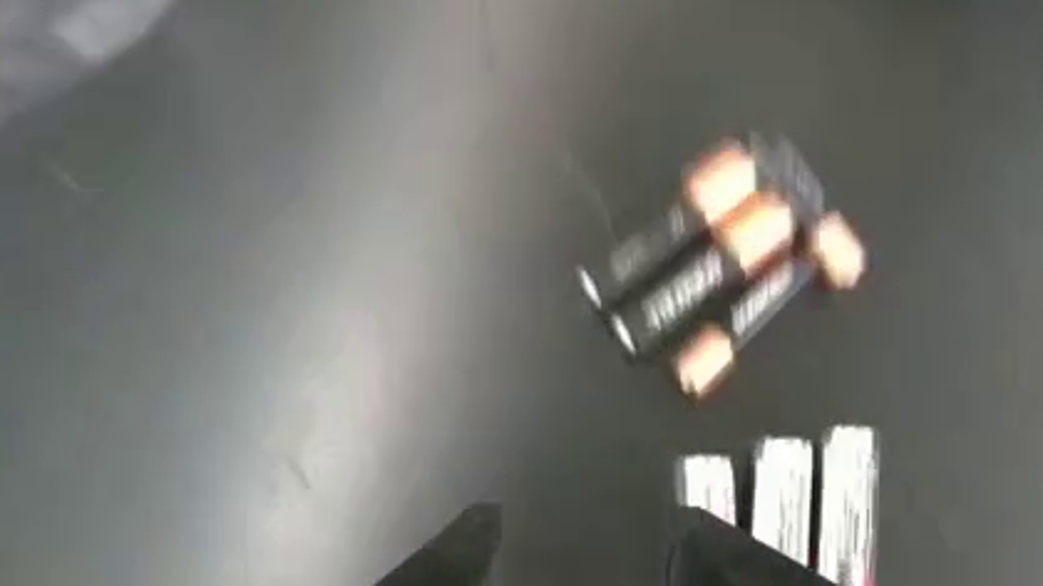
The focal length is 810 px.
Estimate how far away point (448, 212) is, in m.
0.21
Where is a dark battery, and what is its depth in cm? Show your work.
Pixel: (753, 237)
Edge pixels: (624, 344), (789, 209)
Apparent size = sqrt((789 - 624)^2 + (344 - 209)^2) = 213 px
Real size ≈ 5.2 cm
Distance = focal length * real size / apparent size = 810 * 5.2 / 213 = 19.8 cm
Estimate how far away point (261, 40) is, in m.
0.21
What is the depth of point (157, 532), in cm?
20.1
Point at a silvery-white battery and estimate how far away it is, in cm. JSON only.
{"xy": [785, 458], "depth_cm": 19.5}
